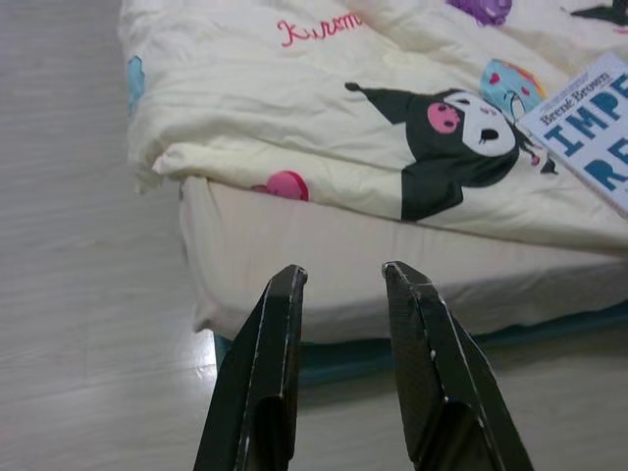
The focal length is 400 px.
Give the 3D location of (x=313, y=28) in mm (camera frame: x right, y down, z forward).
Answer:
(-6, -265, 510)

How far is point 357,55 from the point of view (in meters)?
0.498

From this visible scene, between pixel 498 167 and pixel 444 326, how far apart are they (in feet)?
1.371

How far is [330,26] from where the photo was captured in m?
0.517

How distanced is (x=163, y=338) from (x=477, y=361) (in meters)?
0.811

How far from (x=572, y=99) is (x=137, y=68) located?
1.769 ft

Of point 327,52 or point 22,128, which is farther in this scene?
point 22,128

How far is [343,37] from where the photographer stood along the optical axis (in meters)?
0.512

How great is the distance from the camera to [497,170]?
17.55 inches

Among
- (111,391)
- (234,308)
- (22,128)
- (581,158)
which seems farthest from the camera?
(22,128)

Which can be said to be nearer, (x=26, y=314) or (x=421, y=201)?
(x=421, y=201)

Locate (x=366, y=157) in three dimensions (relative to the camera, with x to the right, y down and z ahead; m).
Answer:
(0.052, -0.087, 0.439)

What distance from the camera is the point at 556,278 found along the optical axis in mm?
465

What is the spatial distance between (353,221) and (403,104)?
0.143m

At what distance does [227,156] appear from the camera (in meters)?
0.441

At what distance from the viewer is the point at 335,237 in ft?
1.451

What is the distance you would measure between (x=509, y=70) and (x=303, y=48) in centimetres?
26.2

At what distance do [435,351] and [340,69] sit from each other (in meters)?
0.462

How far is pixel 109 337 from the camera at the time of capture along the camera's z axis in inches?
30.95

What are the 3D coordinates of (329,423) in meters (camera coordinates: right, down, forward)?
(0.020, 0.347, 0.756)

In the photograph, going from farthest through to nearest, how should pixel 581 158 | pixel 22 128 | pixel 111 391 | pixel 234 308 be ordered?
pixel 22 128, pixel 111 391, pixel 581 158, pixel 234 308

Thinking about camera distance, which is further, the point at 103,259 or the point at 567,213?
the point at 103,259

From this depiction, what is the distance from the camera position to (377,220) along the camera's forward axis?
1.487 feet
